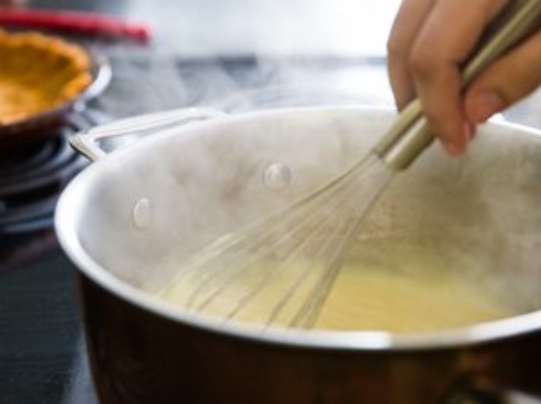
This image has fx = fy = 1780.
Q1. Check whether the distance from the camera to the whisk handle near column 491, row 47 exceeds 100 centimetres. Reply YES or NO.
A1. NO

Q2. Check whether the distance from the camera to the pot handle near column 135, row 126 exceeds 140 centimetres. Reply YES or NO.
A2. NO

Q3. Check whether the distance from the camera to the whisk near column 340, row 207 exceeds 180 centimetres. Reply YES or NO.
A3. NO

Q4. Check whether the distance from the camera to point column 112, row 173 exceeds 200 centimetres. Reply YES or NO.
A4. NO

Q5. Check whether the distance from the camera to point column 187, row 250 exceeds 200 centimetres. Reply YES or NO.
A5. NO

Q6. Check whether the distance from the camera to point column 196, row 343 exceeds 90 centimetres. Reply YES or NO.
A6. NO

